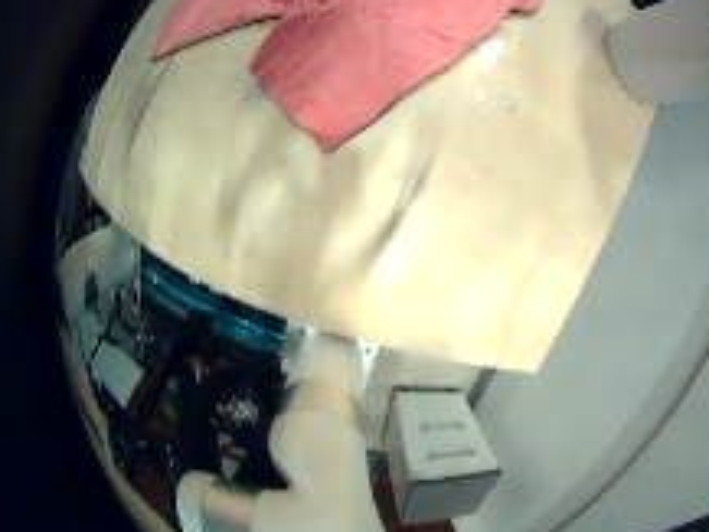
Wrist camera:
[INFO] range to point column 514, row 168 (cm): 24.7
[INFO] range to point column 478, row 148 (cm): 24.9
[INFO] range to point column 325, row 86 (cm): 25.6
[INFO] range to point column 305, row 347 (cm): 33.7
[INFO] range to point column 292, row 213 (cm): 30.0
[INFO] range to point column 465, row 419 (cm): 96.8
